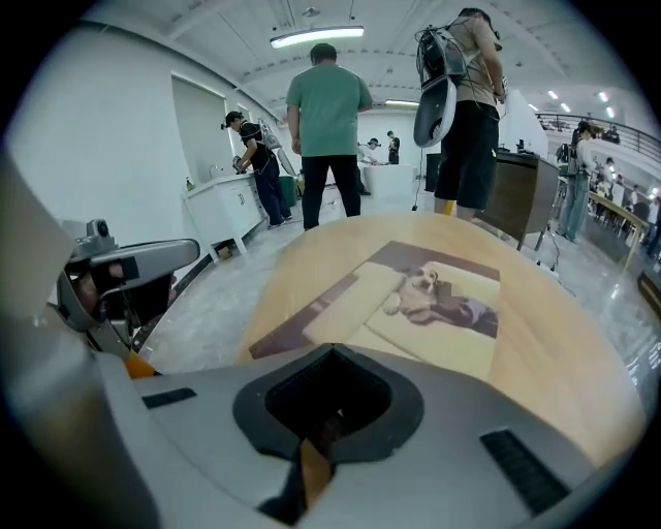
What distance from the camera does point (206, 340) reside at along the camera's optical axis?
0.695m

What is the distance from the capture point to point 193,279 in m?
1.289

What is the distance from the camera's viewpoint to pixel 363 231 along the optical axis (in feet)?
1.128

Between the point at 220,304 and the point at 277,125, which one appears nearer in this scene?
the point at 220,304

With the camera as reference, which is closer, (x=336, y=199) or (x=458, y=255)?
(x=458, y=255)

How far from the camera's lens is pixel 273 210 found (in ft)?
6.411

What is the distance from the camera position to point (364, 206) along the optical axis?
7.668 feet

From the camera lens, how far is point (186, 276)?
1.219 m

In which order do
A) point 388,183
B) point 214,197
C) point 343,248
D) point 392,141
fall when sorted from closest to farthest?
point 343,248, point 214,197, point 388,183, point 392,141

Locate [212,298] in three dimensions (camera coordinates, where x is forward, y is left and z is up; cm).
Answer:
(100.2, 89.8, -25.0)

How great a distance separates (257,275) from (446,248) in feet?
3.920

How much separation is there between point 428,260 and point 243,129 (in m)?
2.140

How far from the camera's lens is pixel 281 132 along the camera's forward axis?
431.6cm

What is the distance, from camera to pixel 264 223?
92.01 inches

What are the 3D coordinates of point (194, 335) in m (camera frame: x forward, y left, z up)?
(0.731, 0.838, -0.431)

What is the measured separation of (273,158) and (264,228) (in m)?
0.952

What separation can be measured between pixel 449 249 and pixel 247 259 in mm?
1549
